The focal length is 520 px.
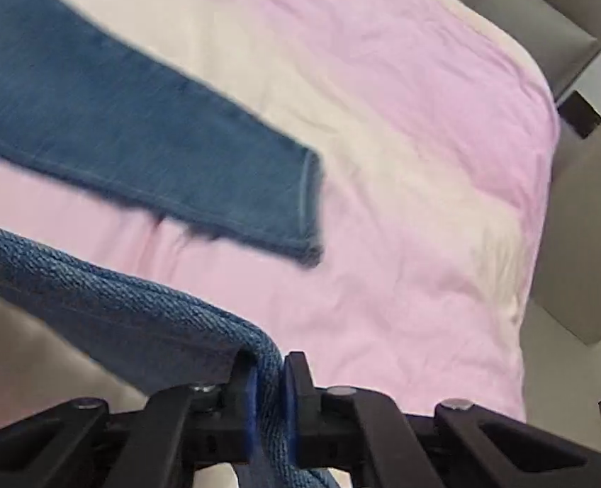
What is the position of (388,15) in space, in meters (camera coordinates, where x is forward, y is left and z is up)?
(0.810, -0.148, 0.378)

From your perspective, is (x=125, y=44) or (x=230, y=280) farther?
(x=125, y=44)

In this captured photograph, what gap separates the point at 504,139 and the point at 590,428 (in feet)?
2.026

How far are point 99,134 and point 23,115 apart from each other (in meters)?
0.070

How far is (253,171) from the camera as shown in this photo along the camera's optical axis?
0.503 meters

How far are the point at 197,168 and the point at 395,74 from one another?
42.1cm

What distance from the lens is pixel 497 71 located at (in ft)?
2.871

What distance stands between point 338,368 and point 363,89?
431mm

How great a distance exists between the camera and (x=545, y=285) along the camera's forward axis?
1.087 metres

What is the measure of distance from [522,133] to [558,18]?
0.476 meters

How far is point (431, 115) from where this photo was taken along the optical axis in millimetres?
753

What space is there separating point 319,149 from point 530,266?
1.515 ft

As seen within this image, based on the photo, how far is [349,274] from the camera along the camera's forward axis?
0.493 m

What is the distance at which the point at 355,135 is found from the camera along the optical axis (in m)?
0.644

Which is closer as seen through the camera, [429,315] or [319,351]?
[319,351]

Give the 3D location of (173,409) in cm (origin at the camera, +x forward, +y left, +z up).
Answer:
(8.7, 2.2, -2.9)

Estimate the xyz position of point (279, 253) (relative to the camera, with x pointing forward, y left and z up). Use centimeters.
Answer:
(46.6, 1.8, -0.8)

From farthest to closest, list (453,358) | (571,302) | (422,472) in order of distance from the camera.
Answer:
(571,302), (453,358), (422,472)

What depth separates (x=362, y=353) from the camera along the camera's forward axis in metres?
0.455

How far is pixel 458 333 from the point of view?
0.524 meters

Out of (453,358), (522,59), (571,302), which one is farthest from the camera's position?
(571,302)

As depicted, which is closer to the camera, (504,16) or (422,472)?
(422,472)

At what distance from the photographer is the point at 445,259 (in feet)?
1.847
